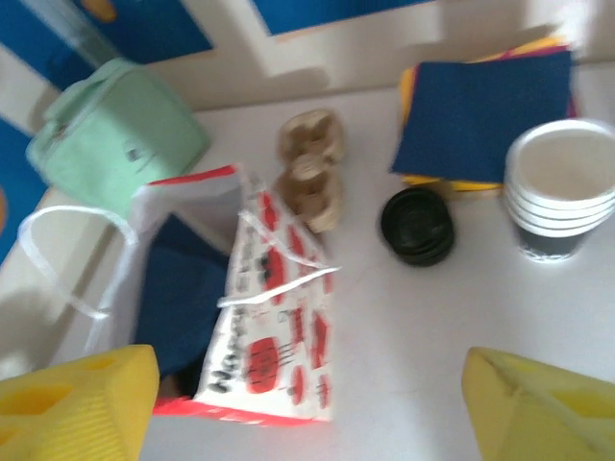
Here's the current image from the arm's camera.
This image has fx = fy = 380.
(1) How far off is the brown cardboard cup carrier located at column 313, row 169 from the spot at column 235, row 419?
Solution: 0.360 m
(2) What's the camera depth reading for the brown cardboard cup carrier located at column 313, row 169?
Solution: 0.564 m
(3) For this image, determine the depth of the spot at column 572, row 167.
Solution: 0.320 m
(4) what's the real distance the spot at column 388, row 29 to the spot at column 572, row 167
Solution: 0.396 m
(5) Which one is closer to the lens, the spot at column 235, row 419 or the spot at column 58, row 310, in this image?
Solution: the spot at column 235, row 419
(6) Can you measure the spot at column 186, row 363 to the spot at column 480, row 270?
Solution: 0.356 m
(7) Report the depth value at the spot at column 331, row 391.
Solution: 0.471 m
